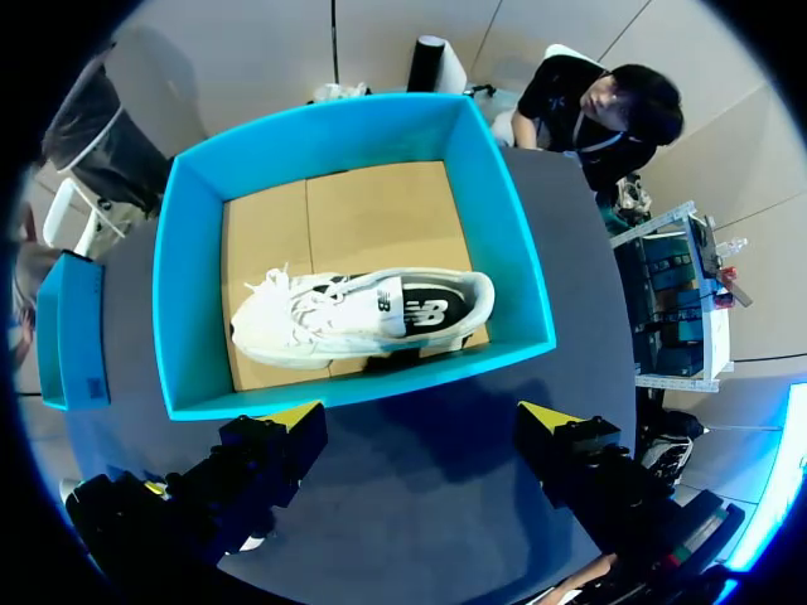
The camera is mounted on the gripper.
Question: What's the minimum gripper opening that fits around the shoe at <304, 322> in centimetres?
Answer: About 7.8 centimeters

Question: Camera distance of the tongue at <371, 309> in centimetres?
Answer: About 22.8 centimeters

